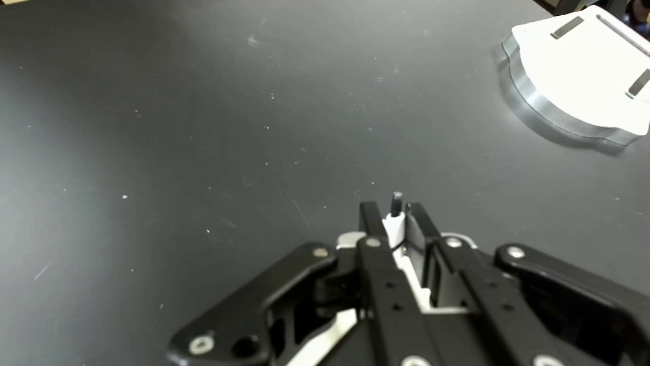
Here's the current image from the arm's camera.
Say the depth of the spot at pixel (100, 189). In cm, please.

about 24.7 cm

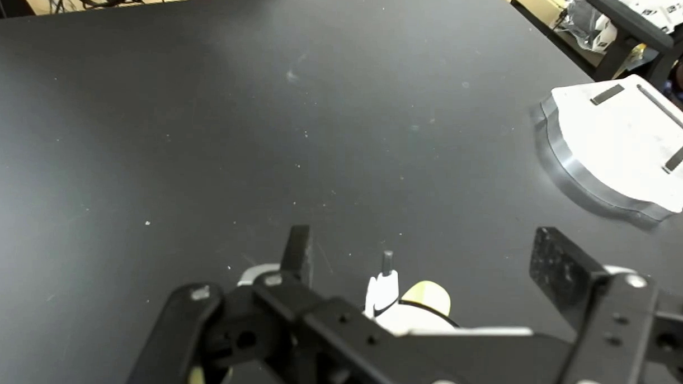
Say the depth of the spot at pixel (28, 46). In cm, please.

about 31.3 cm

